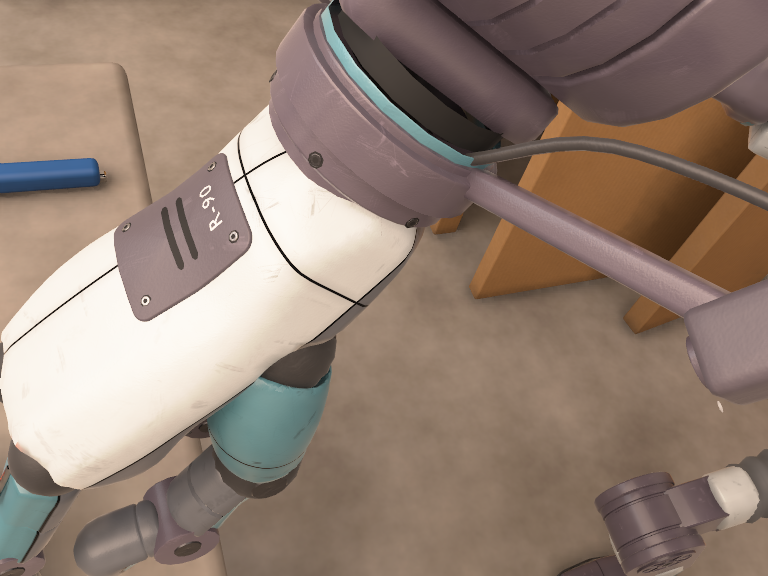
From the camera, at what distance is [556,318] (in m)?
1.604

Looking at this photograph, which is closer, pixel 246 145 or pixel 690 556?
pixel 246 145

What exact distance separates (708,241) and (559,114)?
42.6 cm

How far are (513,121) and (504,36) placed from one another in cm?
2.7

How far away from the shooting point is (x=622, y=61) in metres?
0.148

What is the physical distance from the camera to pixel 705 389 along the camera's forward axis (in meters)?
1.567

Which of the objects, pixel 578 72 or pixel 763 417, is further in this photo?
pixel 763 417

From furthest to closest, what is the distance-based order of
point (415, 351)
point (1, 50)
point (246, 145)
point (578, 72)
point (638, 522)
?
point (1, 50)
point (415, 351)
point (638, 522)
point (246, 145)
point (578, 72)

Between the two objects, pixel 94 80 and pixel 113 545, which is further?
pixel 94 80

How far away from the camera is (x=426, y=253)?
1643 millimetres

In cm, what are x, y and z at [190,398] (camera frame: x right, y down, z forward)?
(-5.0, 2.9, 18.5)

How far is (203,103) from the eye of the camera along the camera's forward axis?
179.7 centimetres

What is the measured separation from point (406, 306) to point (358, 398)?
0.254 metres

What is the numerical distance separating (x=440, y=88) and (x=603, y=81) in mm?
37

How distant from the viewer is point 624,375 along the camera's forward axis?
1545 mm

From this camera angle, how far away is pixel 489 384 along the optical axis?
1.462 metres

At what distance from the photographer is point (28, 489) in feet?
0.645

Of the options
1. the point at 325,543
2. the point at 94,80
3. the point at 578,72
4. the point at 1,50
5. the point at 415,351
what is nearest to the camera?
the point at 578,72

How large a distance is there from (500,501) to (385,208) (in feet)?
4.031

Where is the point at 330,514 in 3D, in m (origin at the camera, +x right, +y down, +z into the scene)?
(-0.093, 0.392, 1.236)

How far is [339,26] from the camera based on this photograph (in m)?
0.177

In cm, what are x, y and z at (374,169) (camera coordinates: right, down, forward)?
(-0.2, -2.7, 16.5)

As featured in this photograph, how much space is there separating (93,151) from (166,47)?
148.7cm
